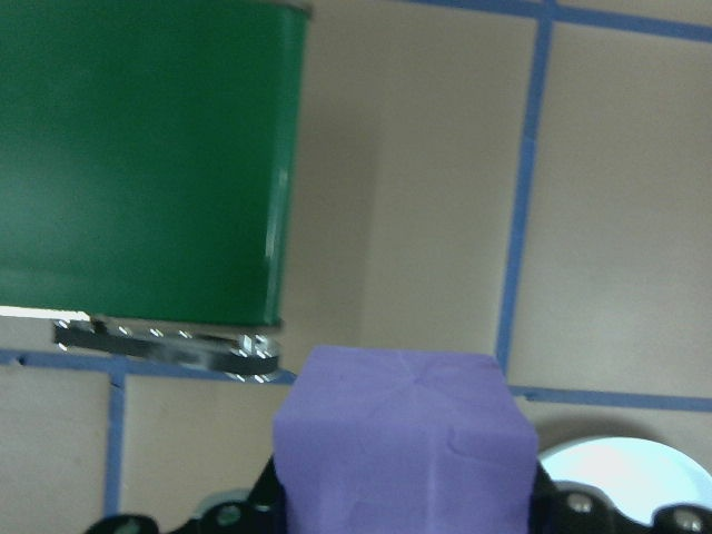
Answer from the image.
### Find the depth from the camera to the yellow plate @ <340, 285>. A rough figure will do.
I can't spot any yellow plate.

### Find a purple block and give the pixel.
<402, 439>

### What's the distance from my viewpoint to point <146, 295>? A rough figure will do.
Around 26 cm.

